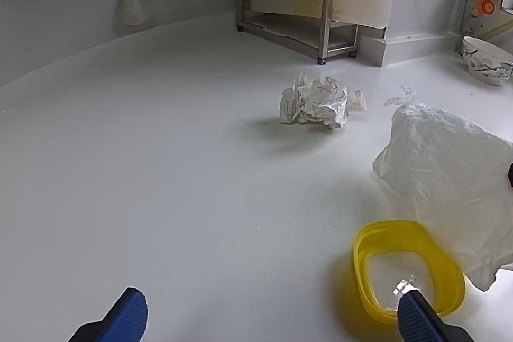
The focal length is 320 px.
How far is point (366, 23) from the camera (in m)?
0.35
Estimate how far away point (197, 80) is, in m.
0.39
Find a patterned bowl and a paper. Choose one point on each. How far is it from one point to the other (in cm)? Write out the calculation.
Patterned bowl: at (491, 66), depth ≈ 42.1 cm
Paper: at (324, 101), depth ≈ 26.3 cm
Gap across the image ≈ 35.6 cm
Depth gap = 42.1 − 26.3 = 15.8 cm
Straight-line distance = √(gap across the image² + depth gap²) = √(35.6² + 15.8²) = 38.9 cm
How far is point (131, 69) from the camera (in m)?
0.42
